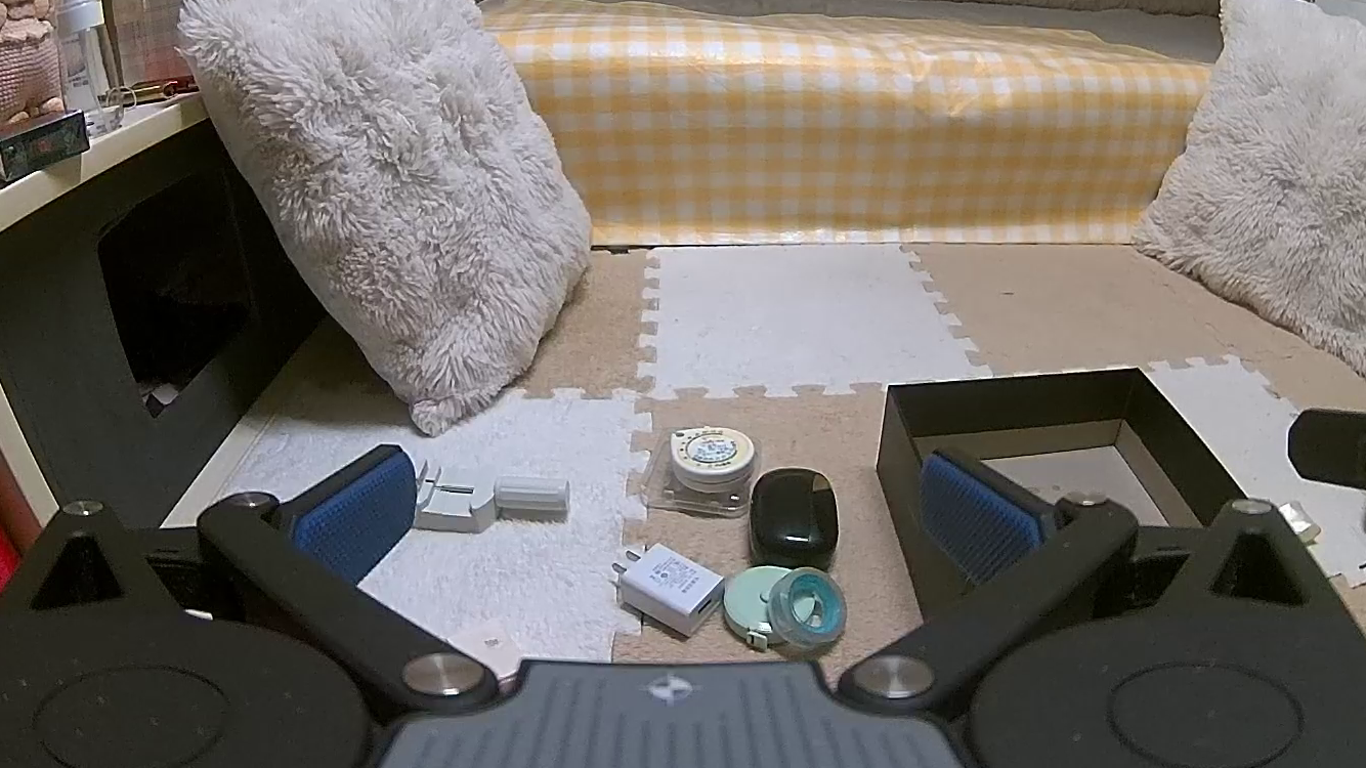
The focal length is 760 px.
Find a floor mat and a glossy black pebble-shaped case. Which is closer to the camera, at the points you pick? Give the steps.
Floor mat: pixel (773, 316), depth ≈ 70.9 cm
Glossy black pebble-shaped case: pixel (794, 518), depth ≈ 42.2 cm
Depths: 42.2 < 70.9
Closer to the camera: glossy black pebble-shaped case
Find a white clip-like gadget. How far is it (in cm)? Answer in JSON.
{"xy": [456, 506], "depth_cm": 45.2}
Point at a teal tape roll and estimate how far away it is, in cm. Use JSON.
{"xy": [809, 600], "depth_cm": 38.1}
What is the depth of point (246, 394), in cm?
56.2
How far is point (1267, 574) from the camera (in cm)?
7.0
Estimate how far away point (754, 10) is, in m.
1.61
